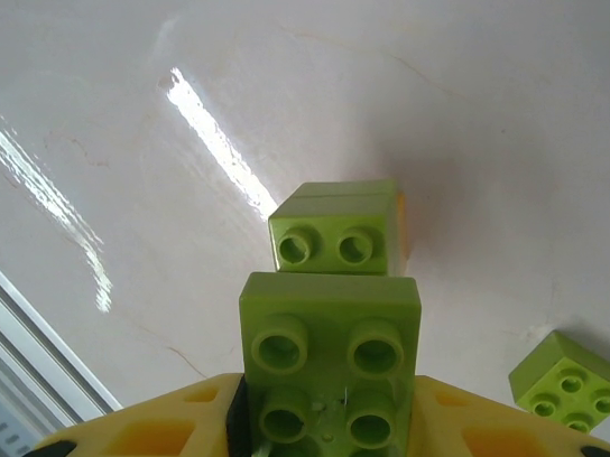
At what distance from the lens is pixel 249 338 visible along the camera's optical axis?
8.2 centimetres

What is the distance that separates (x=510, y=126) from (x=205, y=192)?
13.4 cm

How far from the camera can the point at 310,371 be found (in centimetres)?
8.2

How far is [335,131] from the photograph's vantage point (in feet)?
0.598

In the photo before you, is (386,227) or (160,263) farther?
(160,263)

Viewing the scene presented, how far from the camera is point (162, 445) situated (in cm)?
7.2

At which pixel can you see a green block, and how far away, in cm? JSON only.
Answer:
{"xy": [333, 221], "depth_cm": 11.0}

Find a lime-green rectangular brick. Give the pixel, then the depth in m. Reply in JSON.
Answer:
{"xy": [331, 348], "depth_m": 0.080}

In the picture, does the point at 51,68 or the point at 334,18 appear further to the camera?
the point at 51,68

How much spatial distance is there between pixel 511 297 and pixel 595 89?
0.287 feet

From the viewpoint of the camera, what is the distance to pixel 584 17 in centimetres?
14.6

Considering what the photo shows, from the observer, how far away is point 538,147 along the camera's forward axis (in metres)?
0.164

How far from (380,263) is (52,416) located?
0.979 feet

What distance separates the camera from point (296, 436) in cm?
8.2

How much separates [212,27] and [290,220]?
0.111m

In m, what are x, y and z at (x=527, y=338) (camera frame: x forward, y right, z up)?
(0.191, 0.099, -0.049)

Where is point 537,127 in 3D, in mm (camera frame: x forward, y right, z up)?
(162, 87, 38)

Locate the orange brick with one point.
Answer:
(397, 221)

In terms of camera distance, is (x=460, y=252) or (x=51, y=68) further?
(x=51, y=68)

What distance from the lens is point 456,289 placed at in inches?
7.57
